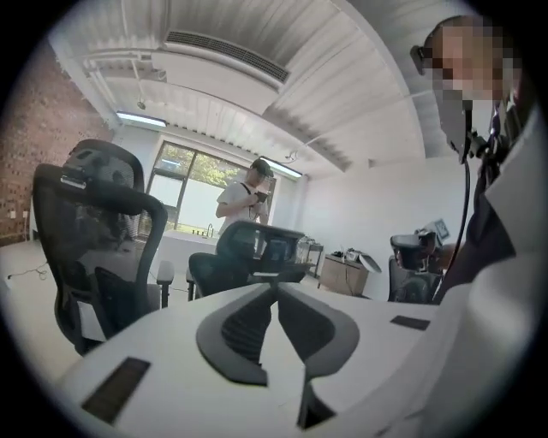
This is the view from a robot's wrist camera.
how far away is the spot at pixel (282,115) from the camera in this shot Its depth is about 2589 mm.
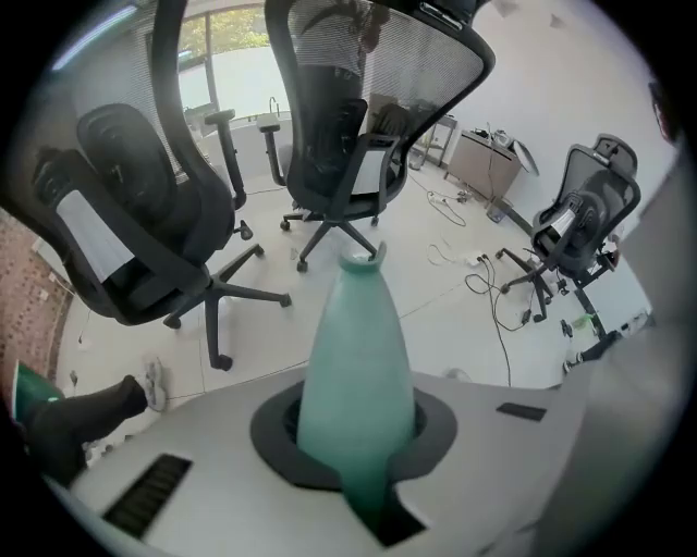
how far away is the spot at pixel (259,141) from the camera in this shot Its depth is about 1733 mm.
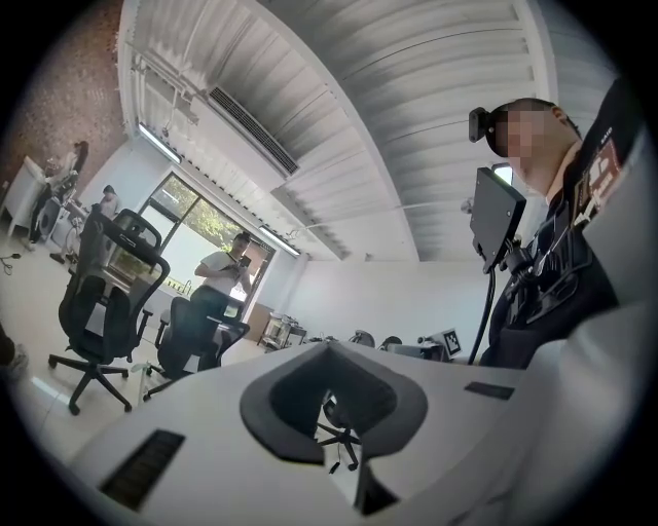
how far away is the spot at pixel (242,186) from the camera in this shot Its depth is about 3841 mm.
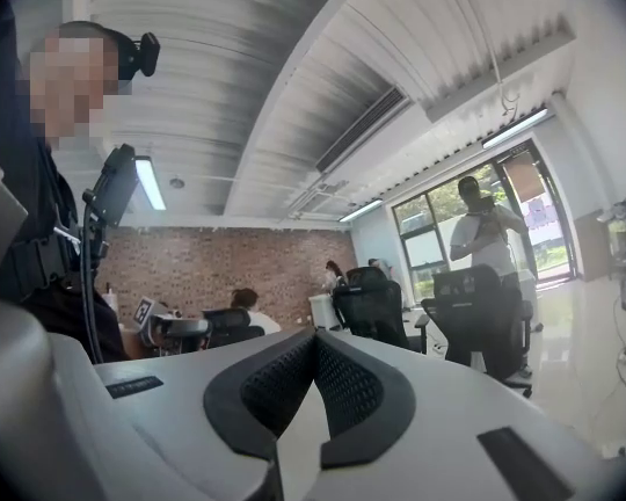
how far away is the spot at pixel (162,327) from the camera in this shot Its depth is about 320 mm.
